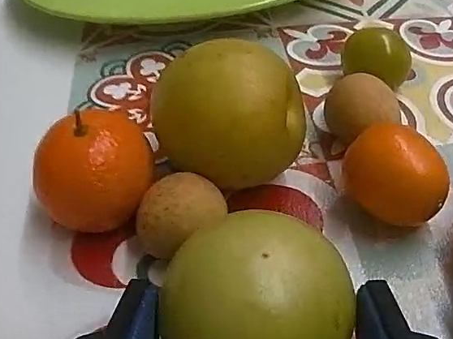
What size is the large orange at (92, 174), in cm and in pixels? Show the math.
Real span ~ 3.8 cm
Endpoints: (92, 109), (92, 232)
Span in the image = 232 - 109 = 123 px
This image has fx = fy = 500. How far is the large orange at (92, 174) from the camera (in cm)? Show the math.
Distance from the camera = focal length * real span / span in the image = 500 * 3.8 / 123 = 15.4 cm
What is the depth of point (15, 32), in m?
0.25
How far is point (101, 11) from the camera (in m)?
0.22
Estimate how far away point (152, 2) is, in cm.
24.7
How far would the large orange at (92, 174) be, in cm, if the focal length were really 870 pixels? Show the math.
Distance from the camera = focal length * real span / span in the image = 870 * 3.8 / 123 = 26.9 cm
